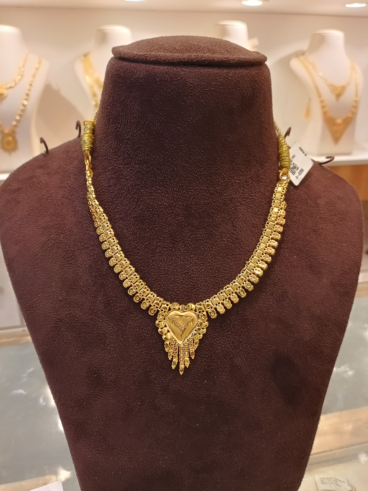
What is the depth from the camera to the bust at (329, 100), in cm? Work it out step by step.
Opposite edges: (321, 29), (339, 154)
True size across the view: about 38.3 cm
Size in pixels = sqrt((339 - 321)^2 + (154 - 29)^2) = 126 px
Focal length: about 380 px
Depth = focal length * true size / size in pixels = 380 * 38.3 / 126 = 115.5 cm
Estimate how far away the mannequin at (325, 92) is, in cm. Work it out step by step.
Opposite edges: (319, 30), (337, 153)
True size across the view: about 38.0 cm
Size in pixels = sqrt((337 - 319)^2 + (153 - 30)^2) = 124 px
Depth = focal length * true size / size in pixels = 380 * 38.0 / 124 = 116.5 cm
